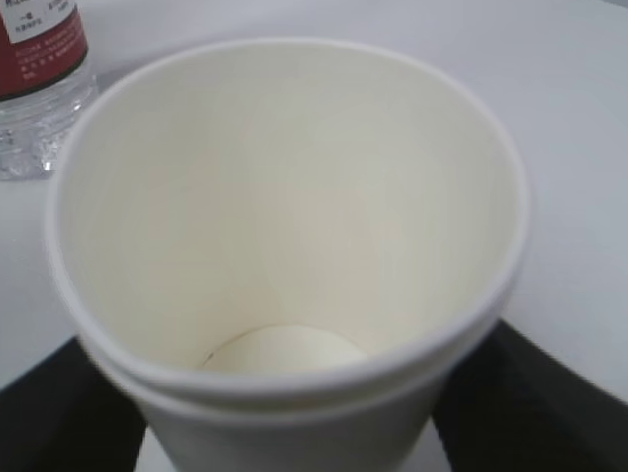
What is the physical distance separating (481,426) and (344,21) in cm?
30.1

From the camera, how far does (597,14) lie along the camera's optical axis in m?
0.348

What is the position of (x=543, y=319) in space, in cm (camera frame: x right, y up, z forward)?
(7.0, -2.6, 17.8)

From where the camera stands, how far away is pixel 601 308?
0.594 ft

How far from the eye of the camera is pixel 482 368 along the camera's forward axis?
9.3 centimetres

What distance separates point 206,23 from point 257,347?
25.6 centimetres

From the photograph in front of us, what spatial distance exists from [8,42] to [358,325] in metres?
0.149

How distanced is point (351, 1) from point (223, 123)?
0.979 feet

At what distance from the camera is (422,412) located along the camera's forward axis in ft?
0.288

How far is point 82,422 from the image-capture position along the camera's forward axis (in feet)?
0.263

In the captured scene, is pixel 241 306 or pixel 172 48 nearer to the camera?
pixel 241 306

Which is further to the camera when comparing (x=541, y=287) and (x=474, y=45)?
(x=474, y=45)

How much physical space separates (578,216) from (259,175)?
14.4 cm

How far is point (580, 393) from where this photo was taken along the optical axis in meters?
0.081

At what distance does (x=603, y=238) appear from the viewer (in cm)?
20.4

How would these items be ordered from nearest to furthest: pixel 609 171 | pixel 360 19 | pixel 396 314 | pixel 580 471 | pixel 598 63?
pixel 580 471 → pixel 396 314 → pixel 609 171 → pixel 598 63 → pixel 360 19

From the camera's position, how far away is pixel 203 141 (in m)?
0.107

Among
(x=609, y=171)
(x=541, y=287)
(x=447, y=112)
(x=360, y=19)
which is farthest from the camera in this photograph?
(x=360, y=19)

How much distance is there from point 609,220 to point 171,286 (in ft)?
0.547

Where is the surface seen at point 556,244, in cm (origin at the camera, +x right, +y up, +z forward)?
(8.5, -0.3, 20.2)

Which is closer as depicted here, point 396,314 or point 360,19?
point 396,314

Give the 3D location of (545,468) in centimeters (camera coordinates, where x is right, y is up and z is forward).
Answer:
(2.9, -2.9, 7.3)

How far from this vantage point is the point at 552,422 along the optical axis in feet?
0.241
